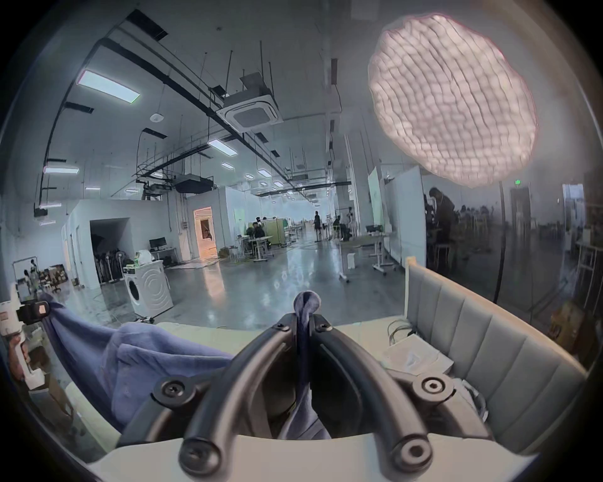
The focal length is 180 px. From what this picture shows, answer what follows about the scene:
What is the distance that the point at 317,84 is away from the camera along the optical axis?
386.5cm

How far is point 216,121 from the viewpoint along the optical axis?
3.054 meters

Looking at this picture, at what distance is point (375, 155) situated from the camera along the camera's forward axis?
5.465 m

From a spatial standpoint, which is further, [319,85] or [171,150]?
[171,150]

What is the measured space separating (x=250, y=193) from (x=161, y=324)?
713.2 centimetres

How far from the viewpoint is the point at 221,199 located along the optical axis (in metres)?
6.853

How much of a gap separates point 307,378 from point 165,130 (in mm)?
7512

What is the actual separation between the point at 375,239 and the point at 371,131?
4.604 m

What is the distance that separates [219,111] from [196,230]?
5862 mm

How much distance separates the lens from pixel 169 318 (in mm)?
2086

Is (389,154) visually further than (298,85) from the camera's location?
Yes

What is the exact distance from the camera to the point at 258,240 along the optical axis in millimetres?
6233

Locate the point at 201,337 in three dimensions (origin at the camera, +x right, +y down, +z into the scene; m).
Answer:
(-0.691, 0.664, 0.997)

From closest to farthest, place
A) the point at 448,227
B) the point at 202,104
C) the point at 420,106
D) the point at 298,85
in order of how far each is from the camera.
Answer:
the point at 420,106 → the point at 202,104 → the point at 448,227 → the point at 298,85

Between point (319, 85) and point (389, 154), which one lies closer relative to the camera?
point (319, 85)

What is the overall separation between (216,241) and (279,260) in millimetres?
3414

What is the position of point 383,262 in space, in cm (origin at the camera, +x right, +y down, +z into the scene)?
(184.8, 46.7, 373.1)

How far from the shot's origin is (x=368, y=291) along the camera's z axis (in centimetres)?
252.9

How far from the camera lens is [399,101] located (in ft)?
1.945

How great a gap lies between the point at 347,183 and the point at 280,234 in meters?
3.385

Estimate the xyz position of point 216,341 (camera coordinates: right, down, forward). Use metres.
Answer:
(-0.552, 0.650, 0.959)

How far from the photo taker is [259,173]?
24.256 feet

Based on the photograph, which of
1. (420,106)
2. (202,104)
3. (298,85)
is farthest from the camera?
(298,85)
